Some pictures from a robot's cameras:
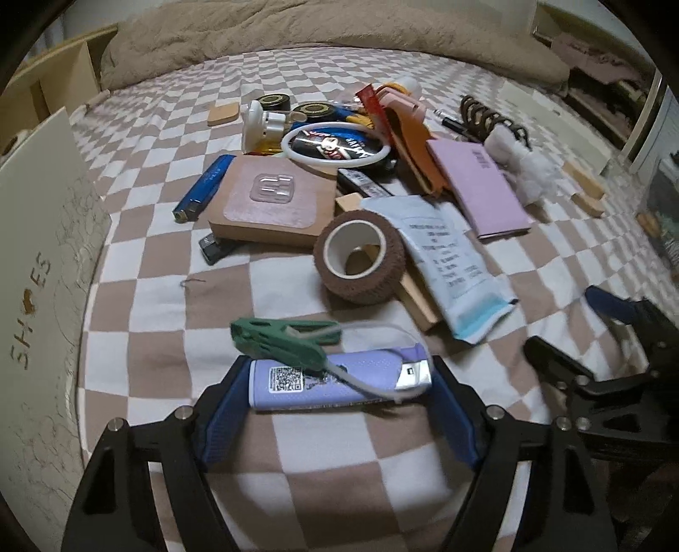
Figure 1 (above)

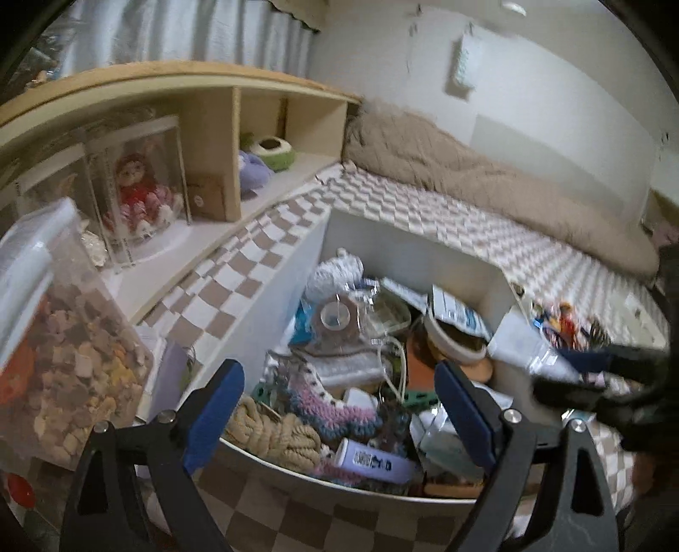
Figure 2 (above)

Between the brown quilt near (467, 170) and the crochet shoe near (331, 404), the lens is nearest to the crochet shoe.
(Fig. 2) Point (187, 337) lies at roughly 26.9 centimeters from the camera.
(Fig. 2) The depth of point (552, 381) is 9.9 centimeters.
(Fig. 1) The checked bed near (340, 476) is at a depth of 8.9 centimeters.
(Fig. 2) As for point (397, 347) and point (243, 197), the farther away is point (243, 197).
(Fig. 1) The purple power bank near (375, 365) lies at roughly 10.4 centimeters from the camera.
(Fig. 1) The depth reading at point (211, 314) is 12.5 centimeters.
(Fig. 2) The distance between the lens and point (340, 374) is 21.8 centimeters.
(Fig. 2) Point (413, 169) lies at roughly 89.3 centimeters from the camera.
